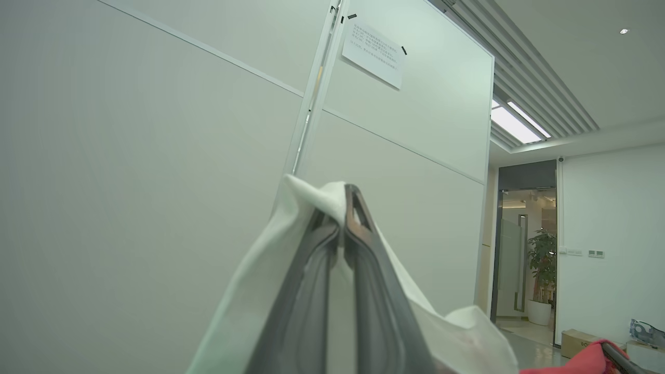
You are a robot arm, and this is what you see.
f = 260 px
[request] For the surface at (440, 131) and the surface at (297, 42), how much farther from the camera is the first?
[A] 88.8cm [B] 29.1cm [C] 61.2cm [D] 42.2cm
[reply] B
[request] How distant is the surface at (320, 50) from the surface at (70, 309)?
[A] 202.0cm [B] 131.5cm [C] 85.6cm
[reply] C
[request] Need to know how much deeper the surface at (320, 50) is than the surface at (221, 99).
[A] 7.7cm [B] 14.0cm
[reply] B
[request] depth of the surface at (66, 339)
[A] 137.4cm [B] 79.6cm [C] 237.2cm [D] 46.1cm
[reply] D
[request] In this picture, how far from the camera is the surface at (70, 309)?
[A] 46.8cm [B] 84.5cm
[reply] A
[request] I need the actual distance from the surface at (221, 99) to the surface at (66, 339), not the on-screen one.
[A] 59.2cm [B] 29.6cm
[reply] A
